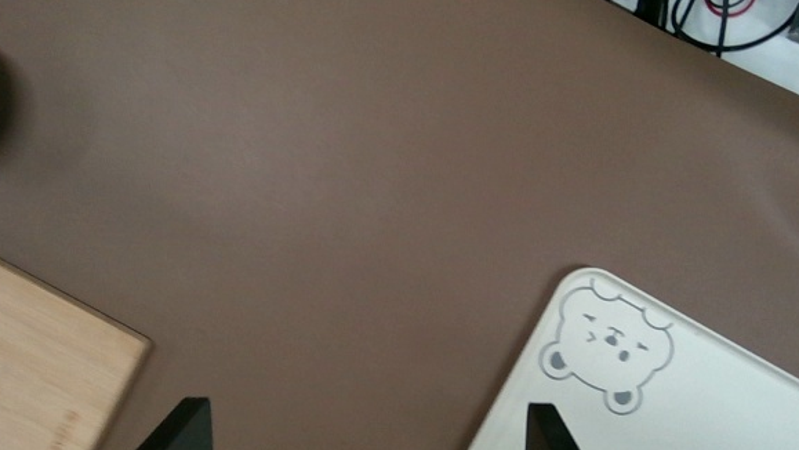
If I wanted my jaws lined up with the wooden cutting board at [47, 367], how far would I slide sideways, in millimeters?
left 311 mm
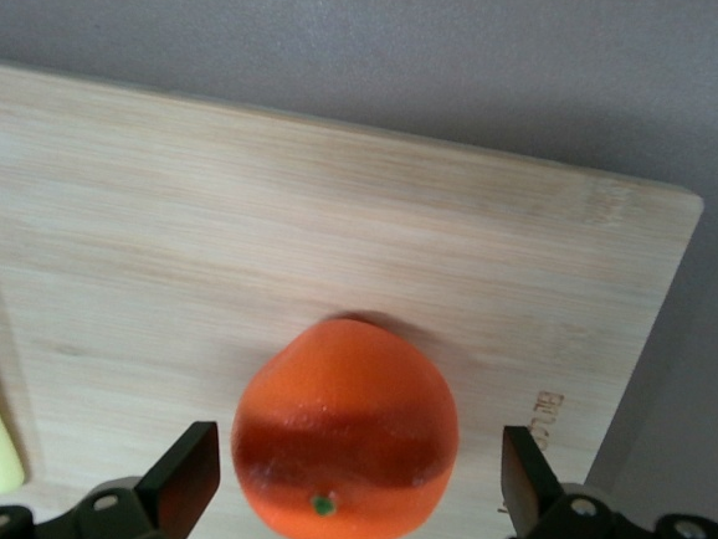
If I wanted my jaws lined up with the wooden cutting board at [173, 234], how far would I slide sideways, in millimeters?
left 69 mm
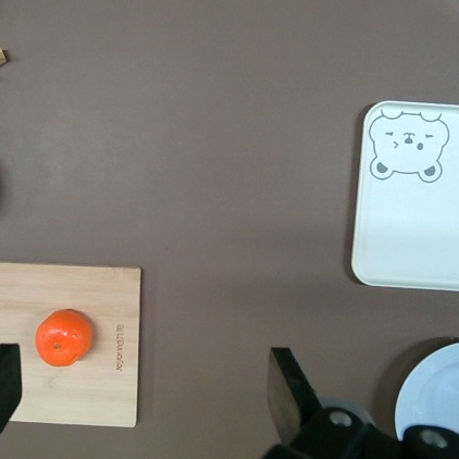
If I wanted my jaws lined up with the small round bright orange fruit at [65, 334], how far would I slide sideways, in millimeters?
left 132 mm
